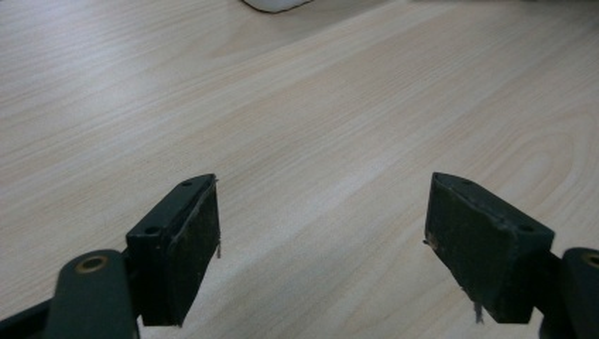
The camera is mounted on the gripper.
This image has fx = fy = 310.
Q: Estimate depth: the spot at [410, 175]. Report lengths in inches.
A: ~6.3 in
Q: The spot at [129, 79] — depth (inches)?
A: ~7.4 in
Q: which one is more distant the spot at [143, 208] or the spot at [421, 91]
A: the spot at [421, 91]
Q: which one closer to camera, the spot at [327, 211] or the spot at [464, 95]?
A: the spot at [327, 211]
